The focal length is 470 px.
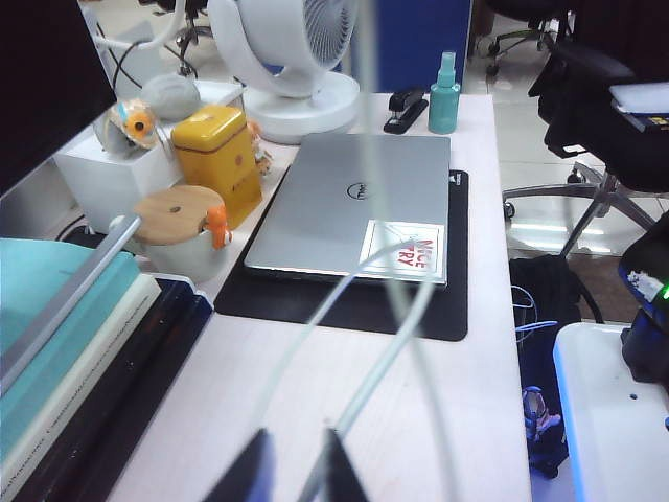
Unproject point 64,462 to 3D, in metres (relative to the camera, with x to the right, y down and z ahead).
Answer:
(-0.206, 0.155, 0.351)

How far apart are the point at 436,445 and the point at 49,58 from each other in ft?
1.526

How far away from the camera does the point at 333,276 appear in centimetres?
52.3

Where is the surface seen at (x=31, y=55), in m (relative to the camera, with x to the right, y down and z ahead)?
(-0.258, -0.163, 0.393)

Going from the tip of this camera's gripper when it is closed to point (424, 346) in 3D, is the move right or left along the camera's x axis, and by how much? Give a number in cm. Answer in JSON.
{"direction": "right", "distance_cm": 8.9}

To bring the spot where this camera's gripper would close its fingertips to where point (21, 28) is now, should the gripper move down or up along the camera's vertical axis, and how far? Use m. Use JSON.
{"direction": "up", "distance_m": 0.218}

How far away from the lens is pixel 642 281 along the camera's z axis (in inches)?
14.55

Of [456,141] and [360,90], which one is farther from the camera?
[360,90]

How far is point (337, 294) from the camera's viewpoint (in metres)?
0.521

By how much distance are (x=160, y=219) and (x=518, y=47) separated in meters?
3.463

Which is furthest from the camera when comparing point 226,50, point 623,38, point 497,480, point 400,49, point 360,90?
point 400,49

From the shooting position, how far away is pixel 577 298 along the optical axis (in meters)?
0.982

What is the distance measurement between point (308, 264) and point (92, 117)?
266 millimetres

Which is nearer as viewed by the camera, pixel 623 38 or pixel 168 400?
pixel 168 400

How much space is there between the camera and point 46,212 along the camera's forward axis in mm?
649

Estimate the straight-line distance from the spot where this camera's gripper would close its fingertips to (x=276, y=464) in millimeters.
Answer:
323

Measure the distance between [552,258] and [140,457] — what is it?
3.084 feet

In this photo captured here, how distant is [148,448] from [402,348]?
24.1 cm

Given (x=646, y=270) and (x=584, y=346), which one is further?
(x=584, y=346)

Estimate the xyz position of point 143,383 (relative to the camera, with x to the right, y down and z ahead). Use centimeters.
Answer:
(-17.7, 11.6, 42.2)

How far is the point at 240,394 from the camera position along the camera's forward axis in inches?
17.23

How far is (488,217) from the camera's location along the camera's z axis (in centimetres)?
61.2

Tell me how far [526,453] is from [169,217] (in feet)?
1.354

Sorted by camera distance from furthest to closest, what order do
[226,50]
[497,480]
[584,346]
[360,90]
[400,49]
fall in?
[400,49] > [360,90] > [226,50] > [584,346] > [497,480]

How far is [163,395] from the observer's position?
437 mm

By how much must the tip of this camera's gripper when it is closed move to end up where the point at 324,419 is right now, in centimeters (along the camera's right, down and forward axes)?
(-0.7, 10.8, 31.8)

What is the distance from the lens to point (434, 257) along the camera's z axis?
0.531 meters
